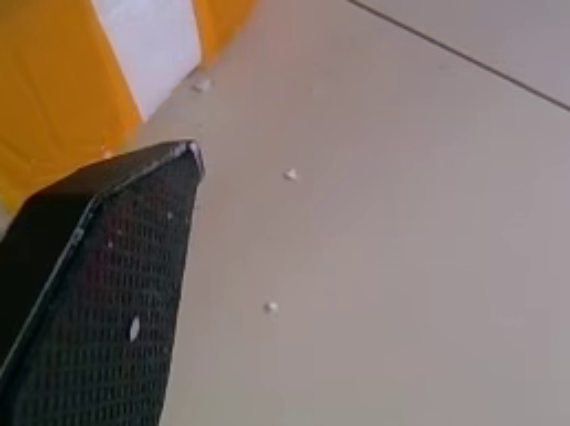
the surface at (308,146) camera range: 0.296 m
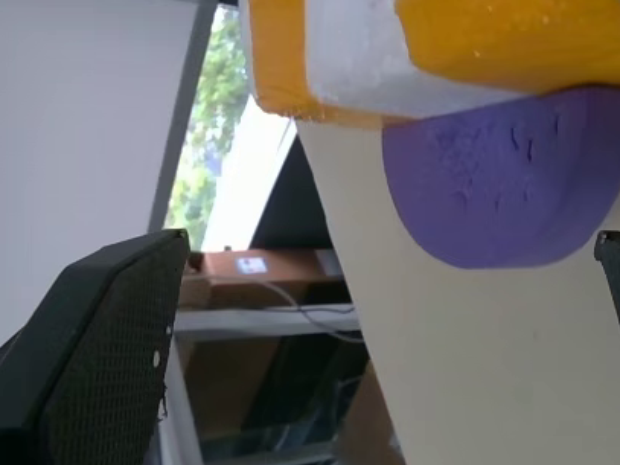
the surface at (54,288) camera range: 0.075 m
